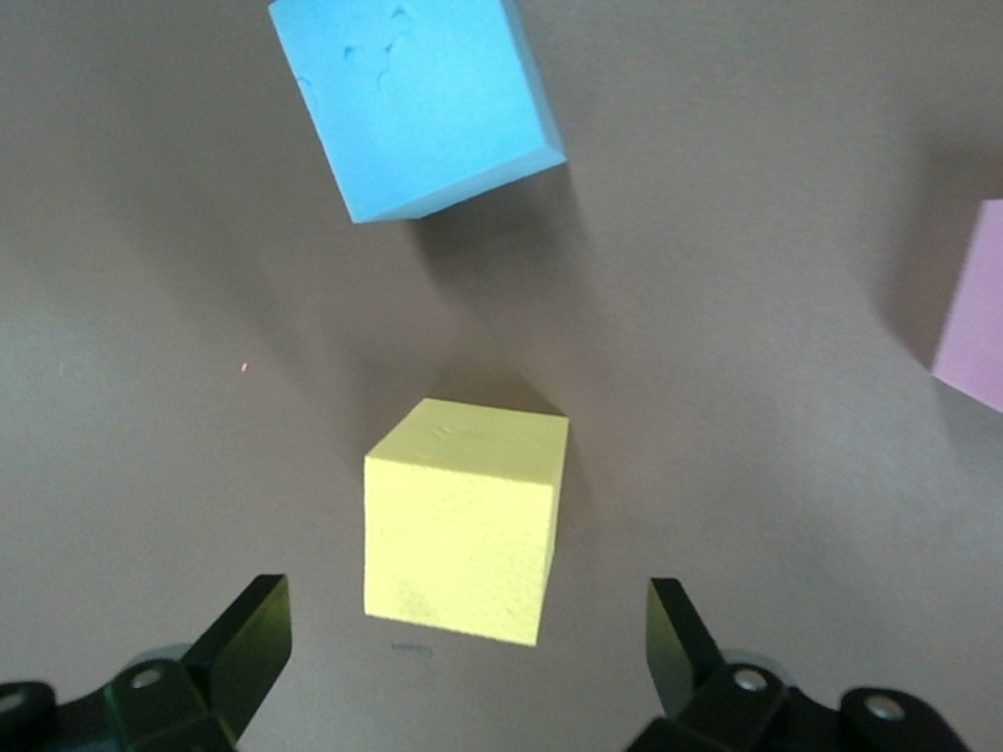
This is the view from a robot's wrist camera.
Q: in the photo, does the yellow block at pixel [463, 517] have to go down or up to get to the light blue block at pixel [416, 101]?
A: up
Q: From this view, does the yellow block at pixel [463, 517] appear wider than 3 cm?
A: yes
